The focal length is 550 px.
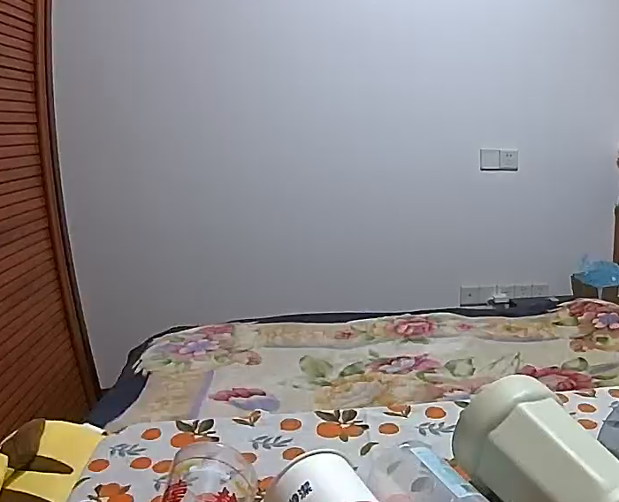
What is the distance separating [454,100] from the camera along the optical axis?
217.9 centimetres

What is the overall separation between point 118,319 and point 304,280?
851mm

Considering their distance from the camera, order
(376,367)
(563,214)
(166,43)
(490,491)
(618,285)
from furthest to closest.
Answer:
(563,214)
(166,43)
(618,285)
(376,367)
(490,491)

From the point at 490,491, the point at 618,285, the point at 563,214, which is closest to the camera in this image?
the point at 490,491

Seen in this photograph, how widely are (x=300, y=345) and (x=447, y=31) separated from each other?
1511 mm

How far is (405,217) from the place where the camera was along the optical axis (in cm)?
227.2

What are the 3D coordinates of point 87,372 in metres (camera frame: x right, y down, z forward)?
(-0.595, 0.291, 1.329)

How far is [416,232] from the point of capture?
2286mm

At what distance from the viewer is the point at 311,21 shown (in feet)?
6.923

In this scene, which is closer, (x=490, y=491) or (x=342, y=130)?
(x=490, y=491)

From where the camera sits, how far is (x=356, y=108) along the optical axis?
7.158ft

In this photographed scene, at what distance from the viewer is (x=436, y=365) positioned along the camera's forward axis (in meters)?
1.216

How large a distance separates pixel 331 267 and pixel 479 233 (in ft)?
2.167

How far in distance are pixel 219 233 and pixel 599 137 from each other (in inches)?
68.30

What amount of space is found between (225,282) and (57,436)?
1666 mm

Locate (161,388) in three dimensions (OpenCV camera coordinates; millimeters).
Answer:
(-336, 293, 1158)

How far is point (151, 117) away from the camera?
2.168m

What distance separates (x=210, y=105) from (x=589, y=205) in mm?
1710

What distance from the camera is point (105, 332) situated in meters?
2.336

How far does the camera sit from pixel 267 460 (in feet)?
1.434

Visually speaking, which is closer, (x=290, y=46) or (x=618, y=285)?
(x=618, y=285)

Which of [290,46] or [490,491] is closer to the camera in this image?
[490,491]

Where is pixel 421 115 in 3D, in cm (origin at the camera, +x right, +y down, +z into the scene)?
(44.5, -57.8, 219.2)
